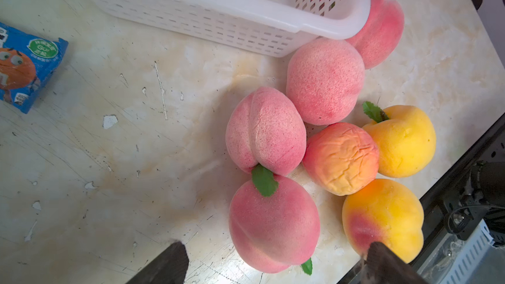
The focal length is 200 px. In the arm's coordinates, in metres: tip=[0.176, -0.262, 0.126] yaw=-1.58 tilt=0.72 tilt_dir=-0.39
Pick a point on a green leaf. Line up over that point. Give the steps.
Green leaf: pixel (265, 183)
Going straight down, the gripper lands at: (254, 232)
Gap right in the image ≈ 0.008 m
Gap up in the image ≈ 0.032 m
Image right, in the arm's axes = (cos(yaw), sin(yaw)) = (cos(-1.58), sin(-1.58)) = (-0.009, -1.000)
Image up, in the arm's axes = (-sin(yaw), cos(yaw)) = (1.000, -0.009)
Move = gap right × image right + gap up × image up = 0.008 × (-0.009, -1.000) + 0.032 × (1.000, -0.009) = (0.032, -0.008) m
Target = tip + move = (0.176, -0.262) + (0.032, -0.008) = (0.208, -0.270) m
Distance to move = √(0.032² + (-0.008)²) = 0.033 m
Lined up to begin with (within 0.02 m)? 0.033 ≥ 0.02, so no
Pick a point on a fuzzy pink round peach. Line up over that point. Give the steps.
Fuzzy pink round peach: pixel (325, 77)
Going straight down, the gripper lands at: (254, 232)
Gap right in the image ≈ 0.061 m
Gap up in the image ≈ 0.119 m
Image right, in the arm's axes = (cos(yaw), sin(yaw)) = (cos(-1.58), sin(-1.58)) = (-0.009, -1.000)
Image up, in the arm's axes = (-sin(yaw), cos(yaw)) = (1.000, -0.009)
Move = gap right × image right + gap up × image up = 0.061 × (-0.009, -1.000) + 0.119 × (1.000, -0.009) = (0.118, -0.062) m
Target = tip + move = (0.176, -0.262) + (0.118, -0.062) = (0.294, -0.324) m
Distance to move = √(0.118² + (-0.062)²) = 0.133 m
Lined up to begin with (within 0.02 m)? 0.133 ≥ 0.02, so no
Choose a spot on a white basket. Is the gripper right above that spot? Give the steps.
White basket: pixel (261, 14)
Going straight down, the gripper lands at: (254, 232)
Gap right in the image ≈ -0.006 m, ignoring height (the point only appears right of the landing spot because of the viewpoint)
Gap up in the image ≈ 0.132 m
Image right, in the arm's axes = (cos(yaw), sin(yaw)) = (cos(-1.58), sin(-1.58)) = (-0.009, -1.000)
Image up, in the arm's axes = (-sin(yaw), cos(yaw)) = (1.000, -0.009)
Move = gap right × image right + gap up × image up = -0.006 × (-0.009, -1.000) + 0.132 × (1.000, -0.009) = (0.132, 0.005) m
Target = tip + move = (0.176, -0.262) + (0.132, 0.005) = (0.308, -0.257) m
Distance to move = √(0.132² + 0.005²) = 0.132 m
Lined up (within 0.02 m)? 0.132 ≥ 0.02, so no
